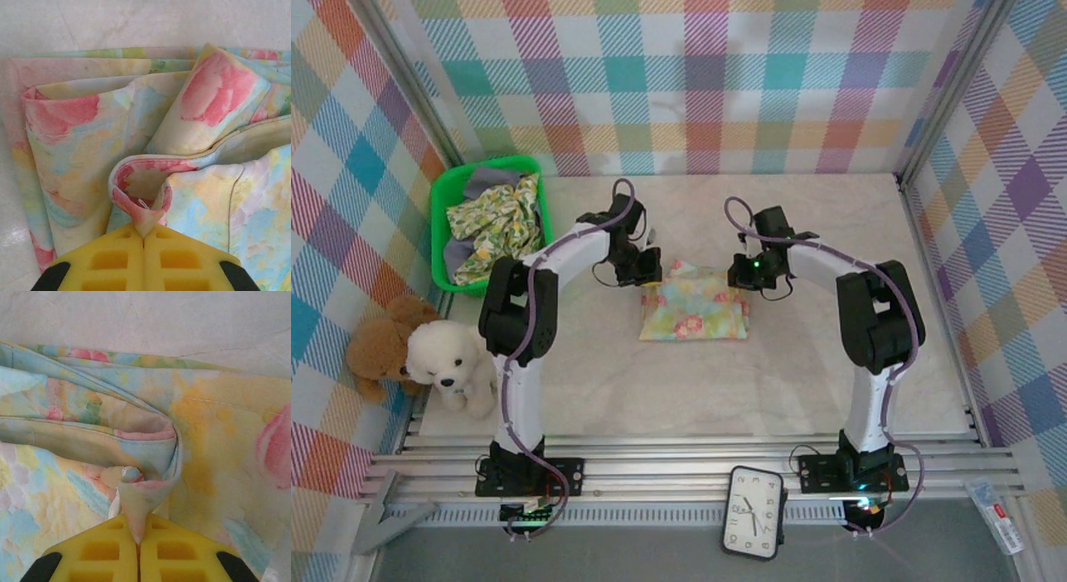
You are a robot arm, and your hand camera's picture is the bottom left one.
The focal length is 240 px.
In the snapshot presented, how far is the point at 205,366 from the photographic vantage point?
10.5 cm

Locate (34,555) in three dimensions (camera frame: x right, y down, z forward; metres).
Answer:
(-0.064, 0.068, 0.132)

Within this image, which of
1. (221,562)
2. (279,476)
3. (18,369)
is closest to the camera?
(221,562)

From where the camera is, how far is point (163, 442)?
4.11 inches

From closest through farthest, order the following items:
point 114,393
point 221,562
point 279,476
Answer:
point 221,562, point 279,476, point 114,393

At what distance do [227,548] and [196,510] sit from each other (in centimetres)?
4.0

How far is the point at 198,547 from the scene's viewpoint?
0.066 metres

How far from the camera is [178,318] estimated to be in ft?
0.354

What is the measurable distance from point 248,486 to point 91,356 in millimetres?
100

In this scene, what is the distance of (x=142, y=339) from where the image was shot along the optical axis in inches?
4.59

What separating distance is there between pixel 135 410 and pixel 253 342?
0.186 feet

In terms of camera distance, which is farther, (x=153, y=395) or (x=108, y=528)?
(x=153, y=395)

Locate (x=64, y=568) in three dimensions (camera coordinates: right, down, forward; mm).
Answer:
(-20, 32, 56)

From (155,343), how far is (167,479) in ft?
0.210

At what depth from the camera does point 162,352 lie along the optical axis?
113mm

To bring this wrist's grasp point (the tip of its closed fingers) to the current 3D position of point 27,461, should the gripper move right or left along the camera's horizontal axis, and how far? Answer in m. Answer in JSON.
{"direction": "left", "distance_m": 0.062}

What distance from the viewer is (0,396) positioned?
13.7 cm

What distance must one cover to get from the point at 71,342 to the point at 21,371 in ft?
0.108

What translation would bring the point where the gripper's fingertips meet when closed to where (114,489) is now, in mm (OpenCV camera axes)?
(-11, -11, 17)

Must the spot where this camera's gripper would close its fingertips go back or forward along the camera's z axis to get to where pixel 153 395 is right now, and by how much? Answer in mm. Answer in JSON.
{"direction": "forward", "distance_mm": 19}

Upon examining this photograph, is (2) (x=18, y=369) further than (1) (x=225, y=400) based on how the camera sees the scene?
Yes

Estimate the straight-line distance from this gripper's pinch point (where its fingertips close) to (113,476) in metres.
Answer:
0.027

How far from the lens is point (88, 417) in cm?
12.2

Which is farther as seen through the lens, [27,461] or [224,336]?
[27,461]

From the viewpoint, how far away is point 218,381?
10.1 cm

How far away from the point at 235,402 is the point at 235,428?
11 mm

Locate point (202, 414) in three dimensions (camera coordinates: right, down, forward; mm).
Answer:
(25, -10, 104)
